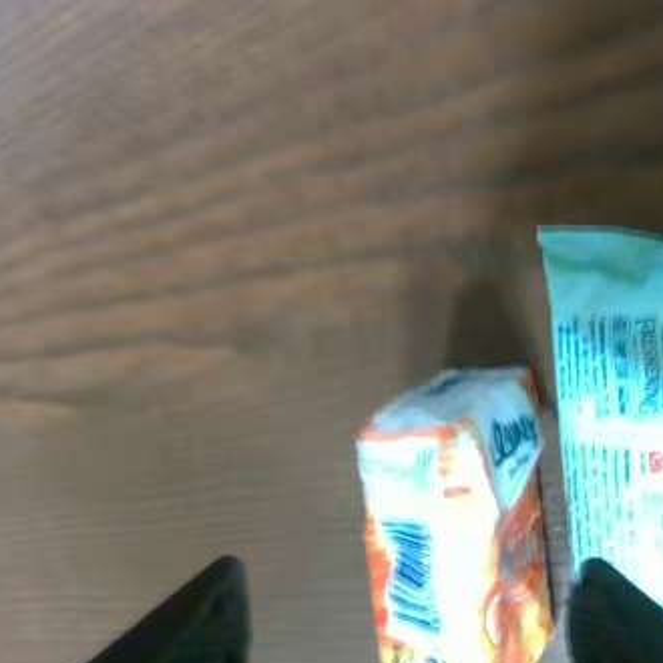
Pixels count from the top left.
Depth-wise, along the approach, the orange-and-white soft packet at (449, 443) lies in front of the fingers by 3.1 cm.
